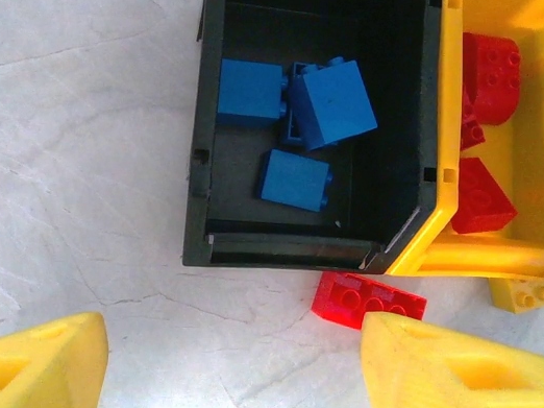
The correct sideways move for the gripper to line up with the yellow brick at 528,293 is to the right.
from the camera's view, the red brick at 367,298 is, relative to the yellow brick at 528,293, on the left.
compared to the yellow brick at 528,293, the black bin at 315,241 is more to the left in this shot.
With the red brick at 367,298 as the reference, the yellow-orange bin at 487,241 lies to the right in the picture.
